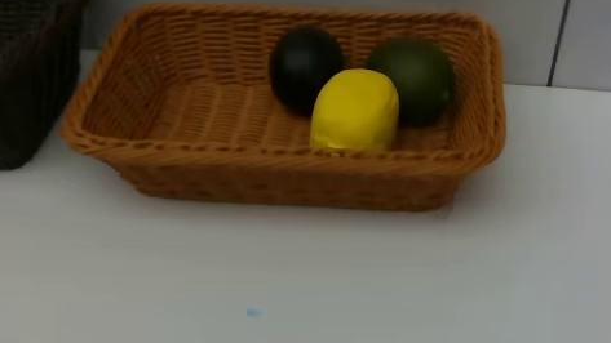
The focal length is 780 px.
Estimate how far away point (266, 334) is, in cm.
47.5
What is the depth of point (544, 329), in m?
0.476
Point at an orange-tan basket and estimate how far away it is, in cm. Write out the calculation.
Position in the image: (286, 181)
Endpoints: (72, 98), (505, 114)
Apparent span = √((505 - 72)² + (114 - 98)²) = 433 px
Real span ≈ 29.3 cm
Distance = focal length × real span / apparent span = 780 × 29.3 / 433 = 52.8 cm
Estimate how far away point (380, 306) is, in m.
0.490
